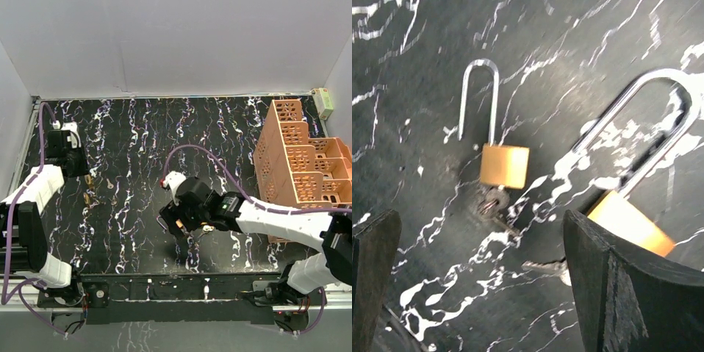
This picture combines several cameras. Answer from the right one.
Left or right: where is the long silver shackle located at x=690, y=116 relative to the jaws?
My answer: right.
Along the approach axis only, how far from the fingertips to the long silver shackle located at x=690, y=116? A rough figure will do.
About 8 cm, forward only.
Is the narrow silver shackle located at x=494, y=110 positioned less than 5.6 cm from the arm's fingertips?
no
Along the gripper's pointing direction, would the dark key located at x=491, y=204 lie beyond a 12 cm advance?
no
